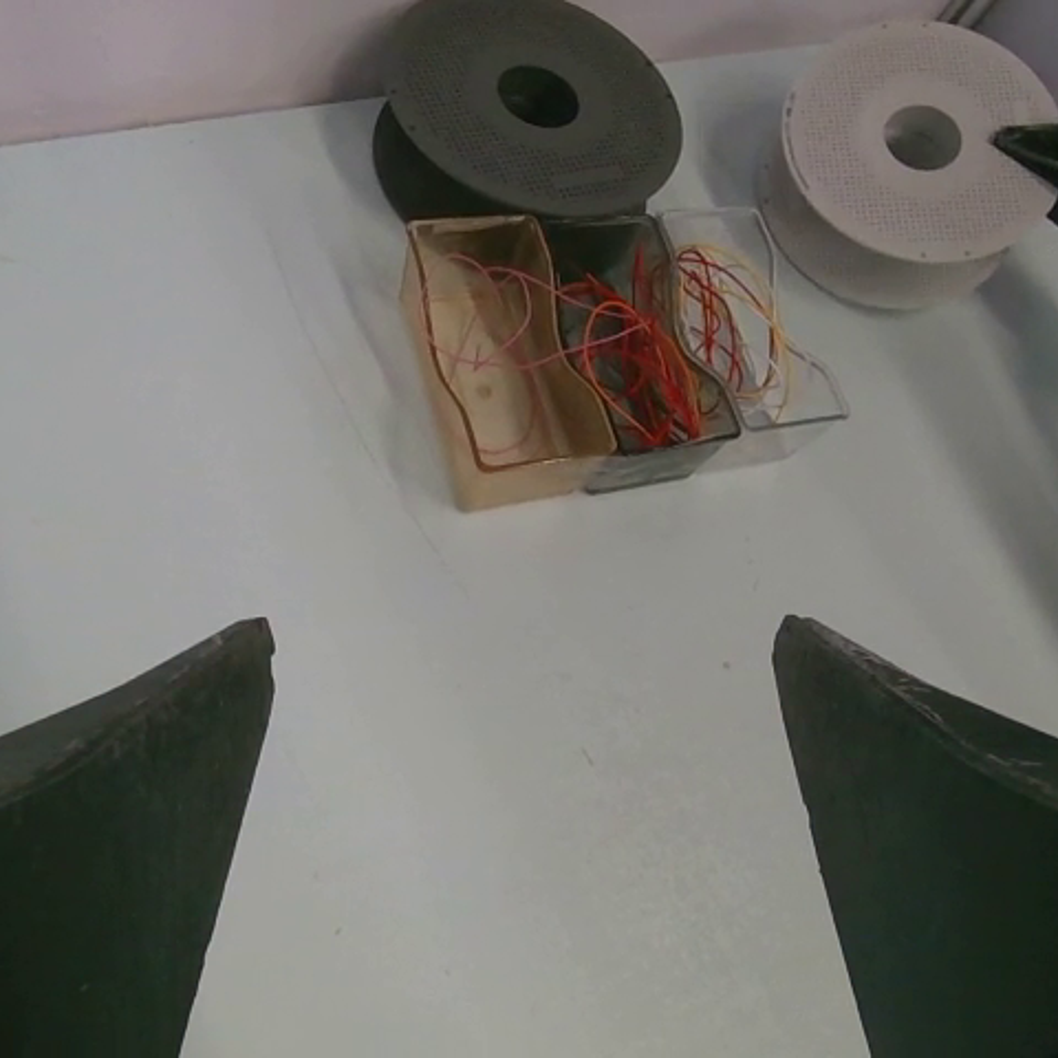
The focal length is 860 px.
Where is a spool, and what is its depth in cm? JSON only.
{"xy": [893, 203], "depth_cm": 59.1}
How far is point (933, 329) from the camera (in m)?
0.67
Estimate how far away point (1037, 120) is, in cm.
60.7
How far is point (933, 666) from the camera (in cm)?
55.6
